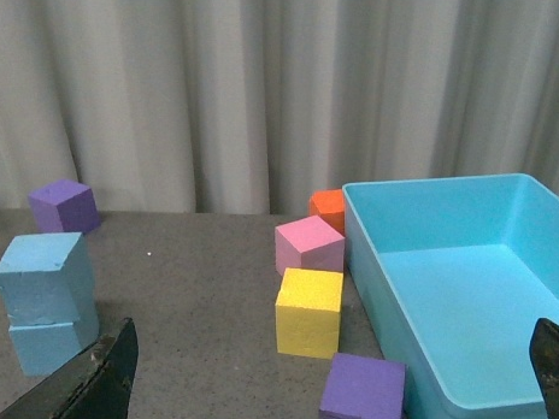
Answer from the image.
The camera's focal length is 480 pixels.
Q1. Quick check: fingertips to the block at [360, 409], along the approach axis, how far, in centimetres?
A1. 15.7 cm.

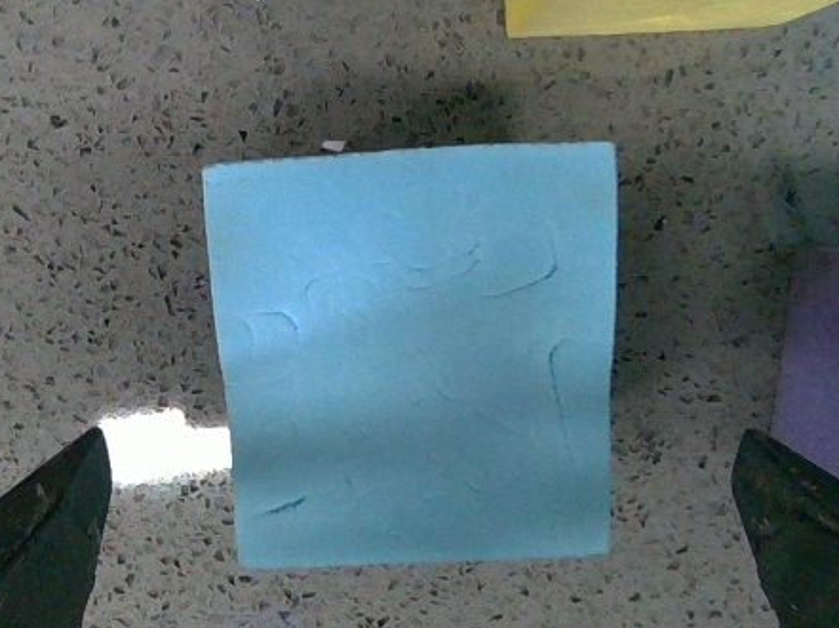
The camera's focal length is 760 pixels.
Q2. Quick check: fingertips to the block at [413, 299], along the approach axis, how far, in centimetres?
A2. 1.5 cm.

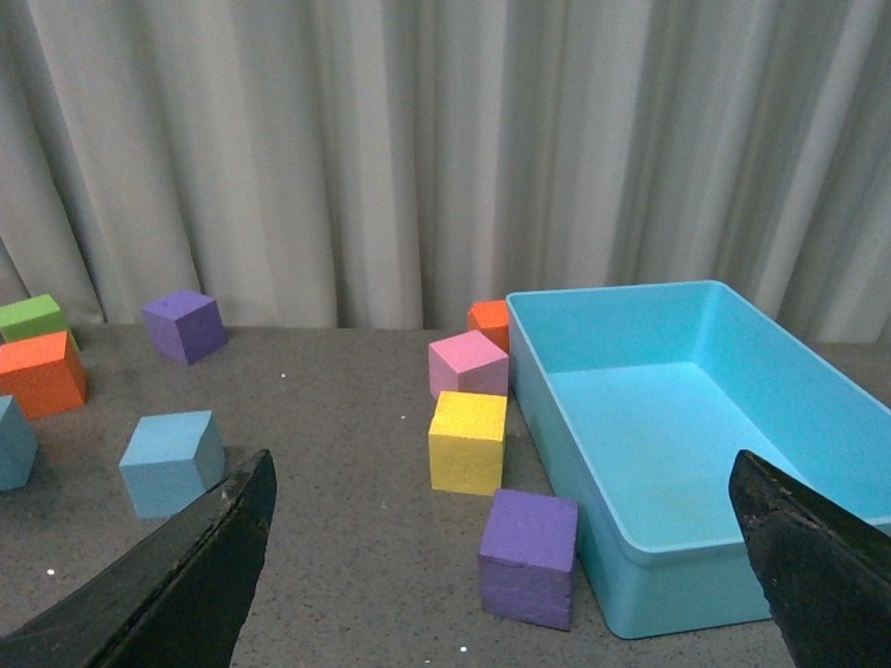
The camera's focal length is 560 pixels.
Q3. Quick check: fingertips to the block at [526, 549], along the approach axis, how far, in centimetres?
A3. 16.2 cm.

